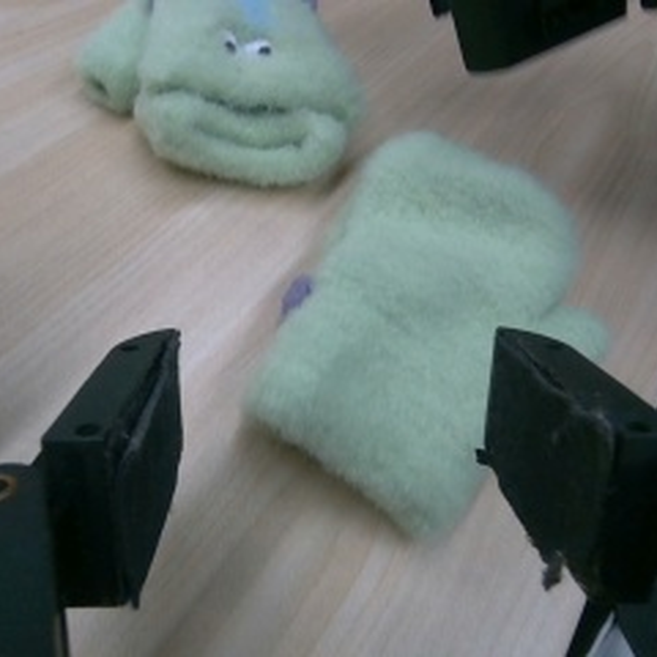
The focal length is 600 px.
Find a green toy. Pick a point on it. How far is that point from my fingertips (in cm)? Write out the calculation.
Where the fingertips would meet: pixel (340, 368), depth ≈ 11.4 cm
Green toy: pixel (228, 72), depth ≈ 17.3 cm
Forward = object depth - fingertip depth = 17.3 - 11.4 = 5.9 cm
Right of the fingertips ≈ -2.8 cm
Down from the fingertips ≈ -8.2 cm
Straight-line distance = √(forward² + right² + down²) = √(5.9² + (-2.8)² + (-8.2)²) = 10.5 cm
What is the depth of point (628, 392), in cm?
7.7
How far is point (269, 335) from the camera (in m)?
0.161
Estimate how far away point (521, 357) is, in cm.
9.0
